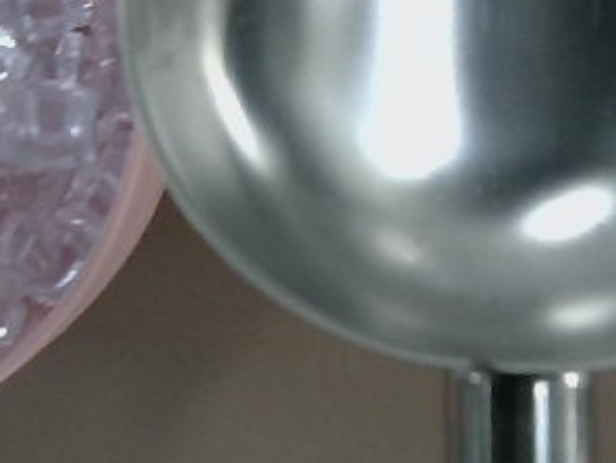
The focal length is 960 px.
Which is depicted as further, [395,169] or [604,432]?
[604,432]

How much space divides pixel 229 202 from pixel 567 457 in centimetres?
6.4

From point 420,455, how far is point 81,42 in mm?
170

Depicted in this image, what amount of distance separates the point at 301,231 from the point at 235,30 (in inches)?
1.44

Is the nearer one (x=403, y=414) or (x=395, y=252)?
(x=395, y=252)

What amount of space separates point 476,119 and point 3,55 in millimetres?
175

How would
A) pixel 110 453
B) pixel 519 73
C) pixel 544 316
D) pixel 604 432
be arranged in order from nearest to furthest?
pixel 544 316, pixel 519 73, pixel 604 432, pixel 110 453

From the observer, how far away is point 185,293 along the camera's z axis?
34.1cm

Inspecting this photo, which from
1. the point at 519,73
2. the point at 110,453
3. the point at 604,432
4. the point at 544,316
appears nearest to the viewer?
the point at 544,316

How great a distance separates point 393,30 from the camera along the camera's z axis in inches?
6.50

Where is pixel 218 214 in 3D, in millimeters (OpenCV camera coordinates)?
(-13, -2, 142)

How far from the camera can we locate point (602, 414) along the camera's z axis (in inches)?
12.13

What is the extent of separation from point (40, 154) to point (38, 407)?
4.24 inches

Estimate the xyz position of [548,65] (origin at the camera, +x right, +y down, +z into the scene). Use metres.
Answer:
(0.041, -0.029, 0.162)

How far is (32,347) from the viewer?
0.828ft

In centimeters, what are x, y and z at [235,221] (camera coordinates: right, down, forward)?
(-1.1, -0.2, 14.3)

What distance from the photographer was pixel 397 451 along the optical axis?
12.82 inches

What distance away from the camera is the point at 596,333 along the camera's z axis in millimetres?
139

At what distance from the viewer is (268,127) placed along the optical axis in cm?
15.7

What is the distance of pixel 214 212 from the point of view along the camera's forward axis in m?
0.142

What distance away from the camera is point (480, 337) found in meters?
0.139

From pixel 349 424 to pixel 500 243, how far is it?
0.190 metres

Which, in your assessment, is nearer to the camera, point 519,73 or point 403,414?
point 519,73
